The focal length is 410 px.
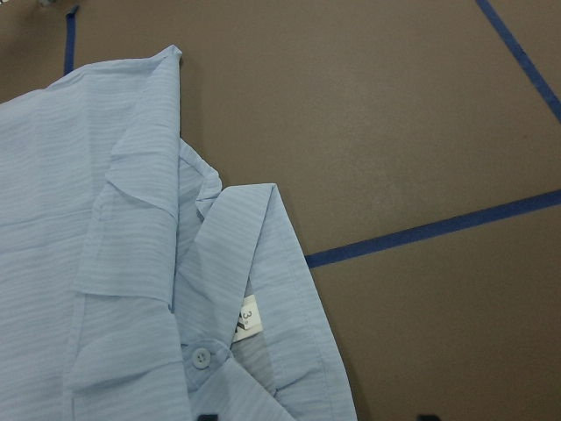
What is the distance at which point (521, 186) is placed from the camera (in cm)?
28.2

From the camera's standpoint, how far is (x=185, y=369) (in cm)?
25.2

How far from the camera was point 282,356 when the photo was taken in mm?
246

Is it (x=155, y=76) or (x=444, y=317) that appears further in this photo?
(x=155, y=76)

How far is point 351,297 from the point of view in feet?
0.861

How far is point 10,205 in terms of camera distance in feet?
1.111

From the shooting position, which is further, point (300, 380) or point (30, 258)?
point (30, 258)

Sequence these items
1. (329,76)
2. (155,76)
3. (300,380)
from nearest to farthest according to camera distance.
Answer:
(300,380)
(329,76)
(155,76)

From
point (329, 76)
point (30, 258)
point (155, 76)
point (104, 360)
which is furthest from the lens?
point (155, 76)

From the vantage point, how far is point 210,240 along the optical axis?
29.3 cm

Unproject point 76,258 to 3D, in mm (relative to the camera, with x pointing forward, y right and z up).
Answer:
(306, -155, -37)

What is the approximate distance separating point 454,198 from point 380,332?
0.109 m

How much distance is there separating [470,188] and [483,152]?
3.3cm

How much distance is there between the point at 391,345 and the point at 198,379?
0.119 m

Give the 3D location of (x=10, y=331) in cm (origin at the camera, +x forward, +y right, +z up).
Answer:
(28.3, -19.1, -8.6)

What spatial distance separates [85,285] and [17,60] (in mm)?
288

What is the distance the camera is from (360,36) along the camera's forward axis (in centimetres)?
37.2

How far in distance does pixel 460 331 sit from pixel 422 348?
25 millimetres

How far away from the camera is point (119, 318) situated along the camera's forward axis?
0.902 ft

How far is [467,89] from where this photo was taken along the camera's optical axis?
1.074 ft

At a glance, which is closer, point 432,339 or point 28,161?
point 432,339

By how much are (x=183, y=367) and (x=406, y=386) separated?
134 mm

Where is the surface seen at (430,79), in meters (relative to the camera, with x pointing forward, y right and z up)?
(0.337, 0.124, 0.108)
